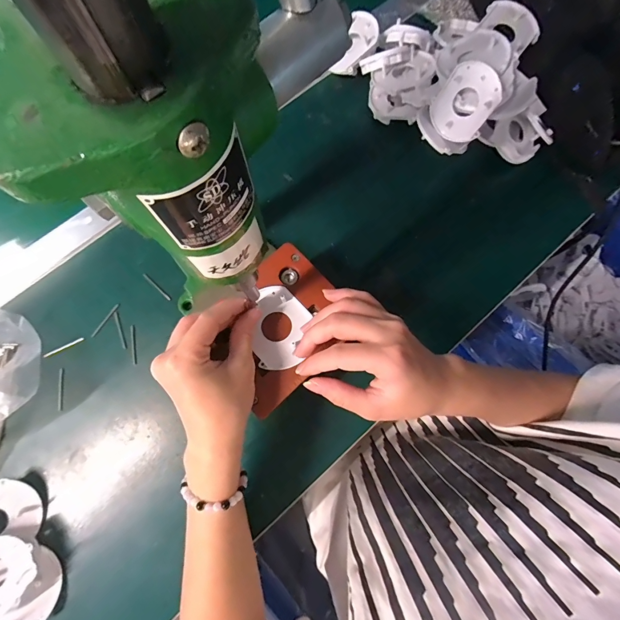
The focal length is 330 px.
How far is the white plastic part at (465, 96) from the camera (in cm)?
34.4
